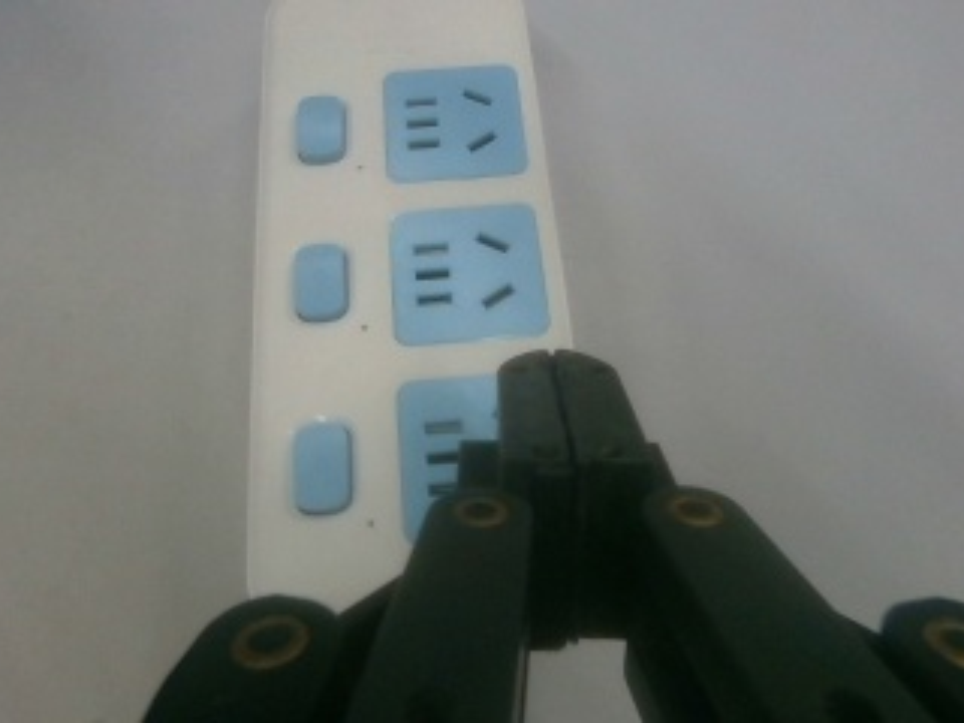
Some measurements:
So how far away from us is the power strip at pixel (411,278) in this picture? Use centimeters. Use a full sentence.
The estimated depth of the power strip at pixel (411,278) from the camera is 15.0 centimeters.

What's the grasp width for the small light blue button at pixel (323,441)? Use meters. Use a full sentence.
The real-world width of the small light blue button at pixel (323,441) is close to 0.012 meters.

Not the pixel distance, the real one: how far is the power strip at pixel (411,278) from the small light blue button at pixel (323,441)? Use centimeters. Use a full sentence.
The direct distance between the power strip at pixel (411,278) and the small light blue button at pixel (323,441) works out to 4.2 centimeters.

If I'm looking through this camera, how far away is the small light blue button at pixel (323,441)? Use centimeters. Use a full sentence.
The depth of the small light blue button at pixel (323,441) is 13.5 centimeters.

